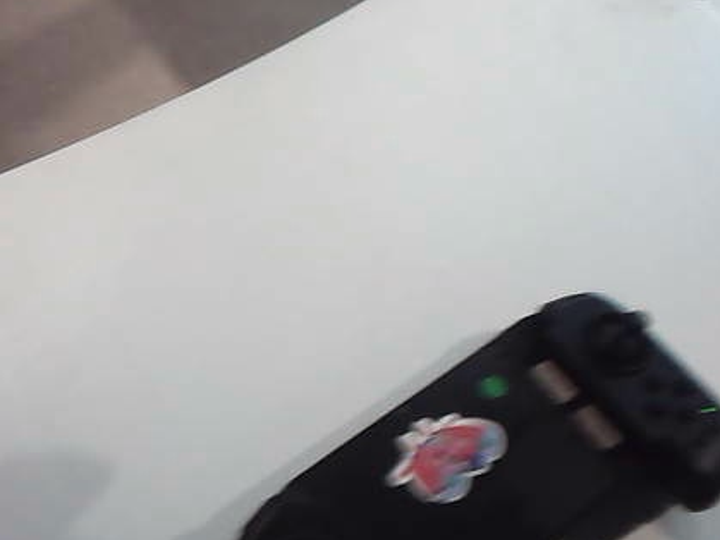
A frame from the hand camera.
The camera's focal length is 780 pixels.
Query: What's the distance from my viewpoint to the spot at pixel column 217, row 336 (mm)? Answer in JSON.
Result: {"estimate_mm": 343}
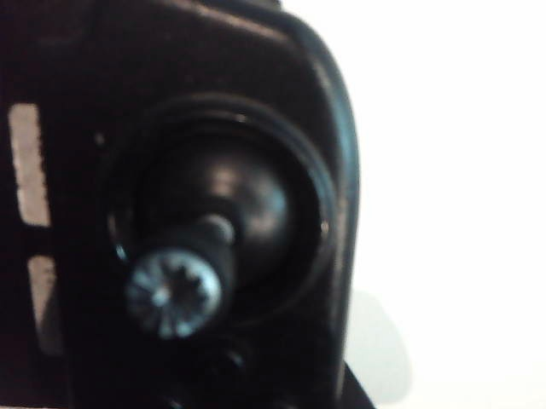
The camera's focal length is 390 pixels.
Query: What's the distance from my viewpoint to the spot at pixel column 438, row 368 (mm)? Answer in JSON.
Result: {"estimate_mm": 108}
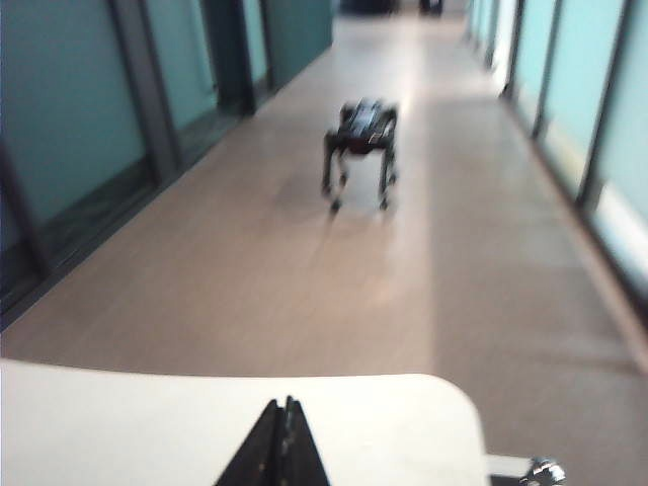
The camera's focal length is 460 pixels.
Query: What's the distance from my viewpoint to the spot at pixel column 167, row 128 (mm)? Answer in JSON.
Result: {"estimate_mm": 2617}
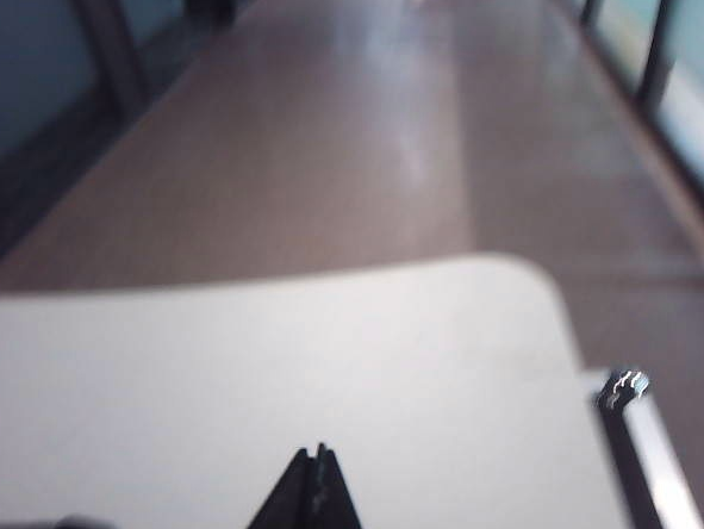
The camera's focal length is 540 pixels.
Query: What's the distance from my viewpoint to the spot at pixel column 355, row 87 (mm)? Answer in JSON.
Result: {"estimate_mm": 2568}
